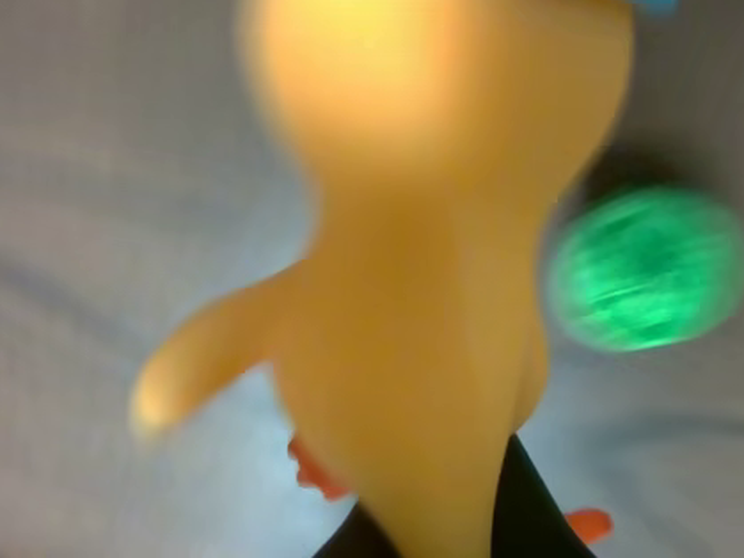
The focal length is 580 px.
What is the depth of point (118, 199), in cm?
22.3
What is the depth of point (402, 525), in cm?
6.0
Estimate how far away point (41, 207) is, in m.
0.23
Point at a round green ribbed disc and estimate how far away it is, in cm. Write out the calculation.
Position in the image: (650, 255)
Endpoints: (636, 191), (660, 345)
Size in the image = √((660 − 636)² + (345 − 191)²) = 156 px
Physical size ≈ 5.4 cm
Depth = focal length × physical size / size in the image = 580 × 5.4 / 156 = 20.1 cm
